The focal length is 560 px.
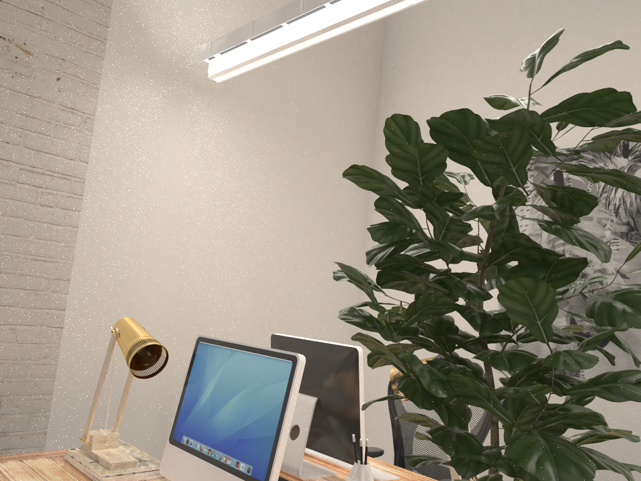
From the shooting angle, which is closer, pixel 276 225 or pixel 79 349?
pixel 79 349

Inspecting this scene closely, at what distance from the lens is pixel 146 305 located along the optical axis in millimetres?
2797

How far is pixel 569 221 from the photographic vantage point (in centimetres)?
82

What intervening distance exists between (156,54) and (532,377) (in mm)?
2635

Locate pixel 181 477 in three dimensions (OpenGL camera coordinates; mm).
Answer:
(-388, -639, -1553)

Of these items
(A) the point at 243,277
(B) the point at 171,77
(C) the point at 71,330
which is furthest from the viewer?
(A) the point at 243,277

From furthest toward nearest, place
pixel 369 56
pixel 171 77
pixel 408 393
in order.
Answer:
pixel 369 56, pixel 171 77, pixel 408 393

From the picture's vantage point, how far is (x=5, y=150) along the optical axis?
2357mm

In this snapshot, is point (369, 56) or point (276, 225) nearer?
point (276, 225)

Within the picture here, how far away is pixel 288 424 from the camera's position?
53.3 inches

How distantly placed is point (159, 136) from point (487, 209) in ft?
8.10

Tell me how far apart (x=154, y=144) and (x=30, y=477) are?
1.68 metres

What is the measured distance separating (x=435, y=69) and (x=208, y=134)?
1.64 metres

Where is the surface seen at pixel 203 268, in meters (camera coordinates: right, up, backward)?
(-0.64, -0.11, -3.03)

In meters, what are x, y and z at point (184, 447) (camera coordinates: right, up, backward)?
(-0.39, -0.57, -1.59)

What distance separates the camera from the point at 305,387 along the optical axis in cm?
208

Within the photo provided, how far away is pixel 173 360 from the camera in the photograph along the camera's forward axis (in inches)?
114

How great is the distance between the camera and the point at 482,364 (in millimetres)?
3162

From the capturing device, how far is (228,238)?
3.14 meters

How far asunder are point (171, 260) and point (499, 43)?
7.70 feet

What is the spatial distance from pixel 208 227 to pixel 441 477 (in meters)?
1.74

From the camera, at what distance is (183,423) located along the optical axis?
64.1 inches

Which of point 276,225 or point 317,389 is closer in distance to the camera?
point 317,389
